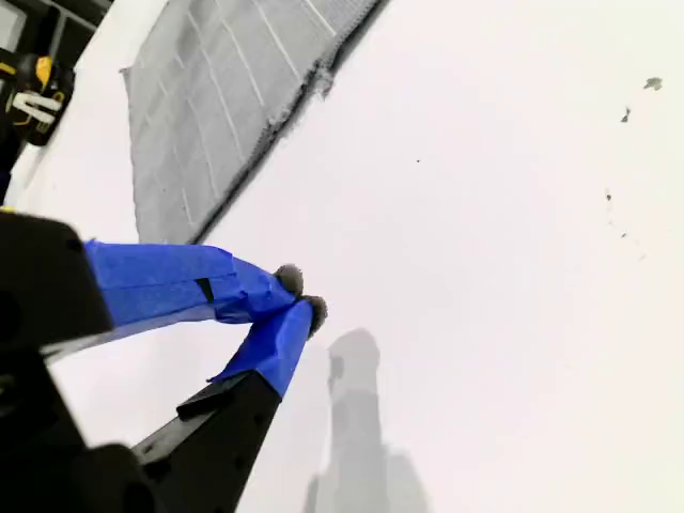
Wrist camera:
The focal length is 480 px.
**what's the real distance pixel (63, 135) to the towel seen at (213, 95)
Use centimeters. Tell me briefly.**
They're about 39.9 centimetres apart.

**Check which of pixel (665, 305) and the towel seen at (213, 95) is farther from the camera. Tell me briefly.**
My answer is the towel seen at (213, 95).

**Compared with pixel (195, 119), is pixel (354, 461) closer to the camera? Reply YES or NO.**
YES

